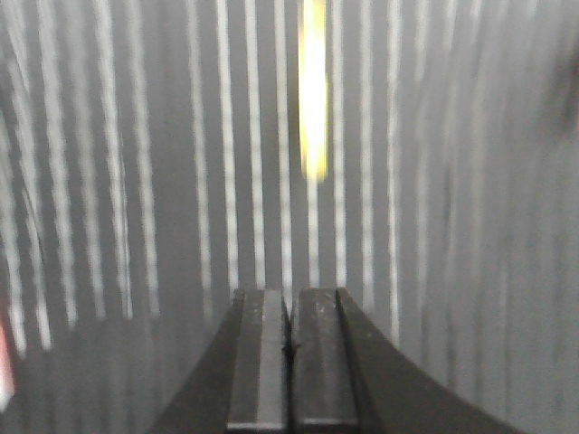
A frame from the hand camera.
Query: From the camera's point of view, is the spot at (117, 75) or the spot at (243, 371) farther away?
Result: The spot at (117, 75), by depth.
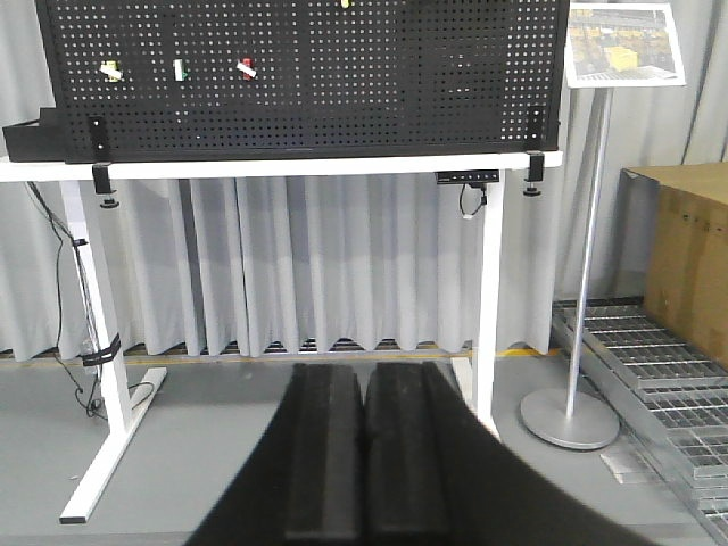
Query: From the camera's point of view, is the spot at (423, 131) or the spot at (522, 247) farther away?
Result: The spot at (522, 247), by depth.
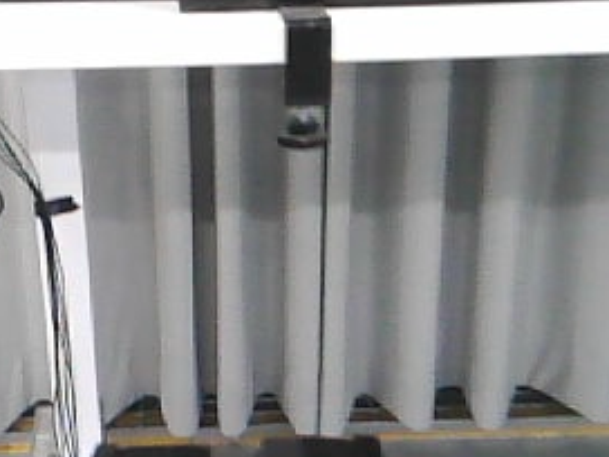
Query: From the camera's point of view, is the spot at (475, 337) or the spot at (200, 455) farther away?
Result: The spot at (475, 337), by depth.
